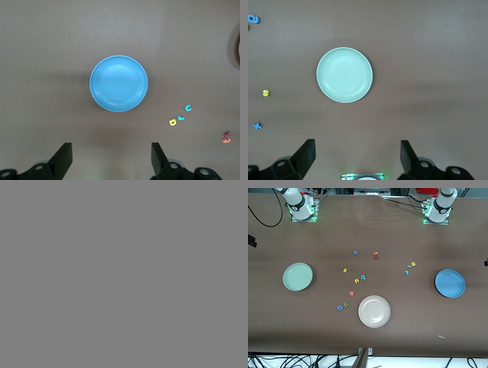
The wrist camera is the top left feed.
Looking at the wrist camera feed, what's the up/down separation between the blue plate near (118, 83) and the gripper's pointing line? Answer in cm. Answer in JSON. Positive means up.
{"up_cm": 6.0}
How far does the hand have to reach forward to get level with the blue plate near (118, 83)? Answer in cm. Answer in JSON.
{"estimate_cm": 35.7}
